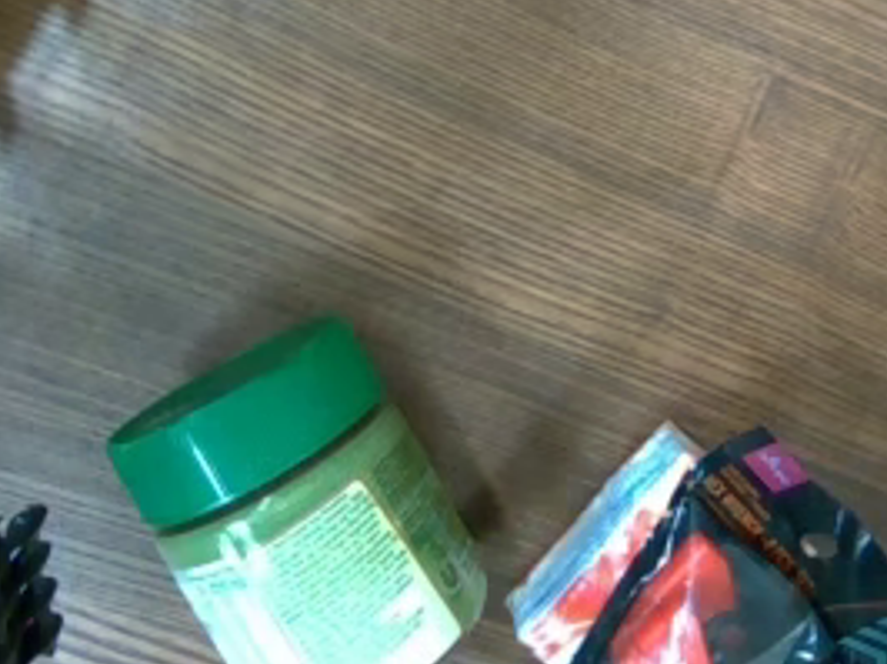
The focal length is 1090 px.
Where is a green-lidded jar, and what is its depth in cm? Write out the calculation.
Pixel: (275, 468)
Edge pixels: (189, 596), (427, 461)
Size in the image = √((427 − 189)² + (596 − 461)²) = 274 px
Real size ≈ 6.3 cm
Depth = focal length × real size / size in the image = 1090 × 6.3 / 274 = 25.1 cm
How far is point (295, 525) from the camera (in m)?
0.244
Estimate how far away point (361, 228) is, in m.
0.308
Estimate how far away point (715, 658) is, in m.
0.277
